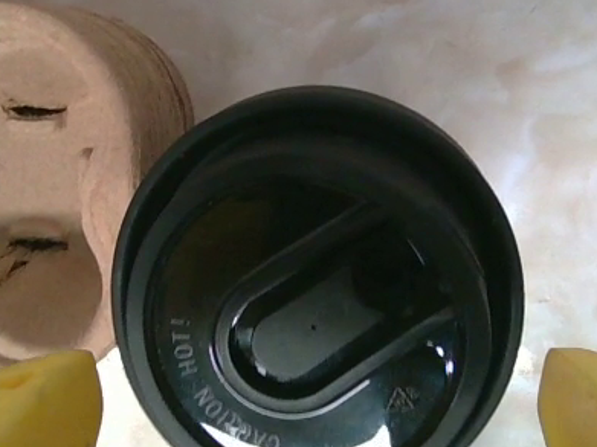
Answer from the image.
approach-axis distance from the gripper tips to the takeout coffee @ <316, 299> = 0.022 metres
